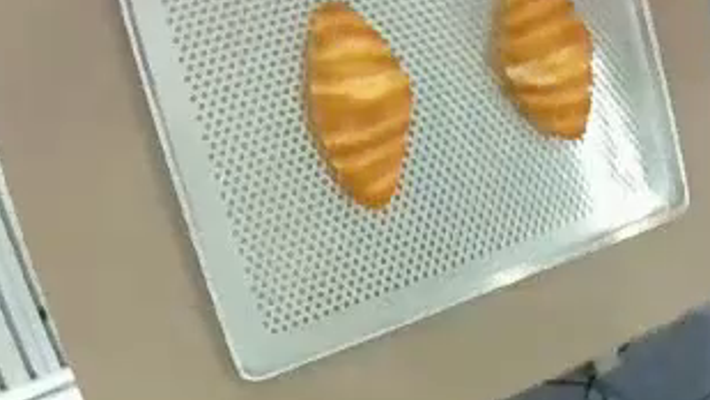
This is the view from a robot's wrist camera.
width of the bread seen at (359, 93): 7.2 centimetres
the perforated metal tray seen at (313, 274) distance from lens: 59.5 centimetres
the bread seen at (359, 93) end-to-end length: 12.9 centimetres
line length the perforated metal tray seen at (313, 274) to the bread seen at (359, 93): 13.9 centimetres
